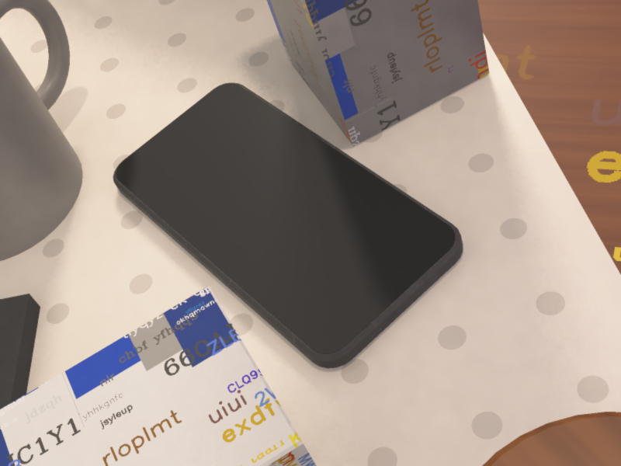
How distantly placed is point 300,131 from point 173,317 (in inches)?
5.90

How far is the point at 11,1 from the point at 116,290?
0.135m

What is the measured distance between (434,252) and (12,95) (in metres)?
0.181

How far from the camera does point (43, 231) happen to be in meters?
0.433

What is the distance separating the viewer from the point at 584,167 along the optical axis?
0.382 metres

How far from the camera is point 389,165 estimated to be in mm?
408

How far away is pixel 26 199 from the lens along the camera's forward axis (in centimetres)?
41.8

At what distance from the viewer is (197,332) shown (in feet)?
0.946

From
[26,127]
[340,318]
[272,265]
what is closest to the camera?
[340,318]

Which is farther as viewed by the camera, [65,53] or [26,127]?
[65,53]

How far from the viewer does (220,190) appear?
413 millimetres

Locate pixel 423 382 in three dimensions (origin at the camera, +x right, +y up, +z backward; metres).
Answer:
(0.039, -0.052, -0.342)

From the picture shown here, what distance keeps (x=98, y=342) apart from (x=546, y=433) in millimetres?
242

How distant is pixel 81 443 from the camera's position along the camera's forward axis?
0.903 feet

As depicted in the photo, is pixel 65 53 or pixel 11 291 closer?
pixel 11 291

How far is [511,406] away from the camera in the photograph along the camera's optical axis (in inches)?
12.92

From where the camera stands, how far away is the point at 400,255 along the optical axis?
368mm

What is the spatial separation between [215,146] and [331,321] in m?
0.112

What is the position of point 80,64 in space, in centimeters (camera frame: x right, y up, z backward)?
(-11.8, 8.6, -50.6)

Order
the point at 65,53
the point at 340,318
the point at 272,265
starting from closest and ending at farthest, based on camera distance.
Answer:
the point at 340,318, the point at 272,265, the point at 65,53

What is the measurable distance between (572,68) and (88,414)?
0.823 ft

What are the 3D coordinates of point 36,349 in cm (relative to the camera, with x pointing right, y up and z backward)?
(-11.0, -4.7, -39.7)
